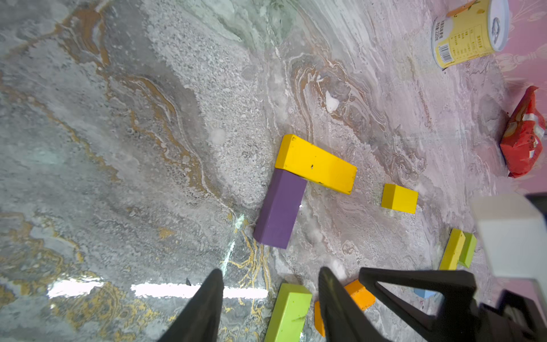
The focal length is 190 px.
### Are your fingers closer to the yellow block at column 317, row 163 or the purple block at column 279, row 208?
The purple block.

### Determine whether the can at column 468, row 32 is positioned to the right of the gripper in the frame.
Yes.

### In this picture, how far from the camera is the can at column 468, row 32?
26.1 cm.

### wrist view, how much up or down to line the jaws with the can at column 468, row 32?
12.5 cm up.

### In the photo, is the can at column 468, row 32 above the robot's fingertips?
Yes.

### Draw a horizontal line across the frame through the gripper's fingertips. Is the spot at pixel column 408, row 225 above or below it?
Above.

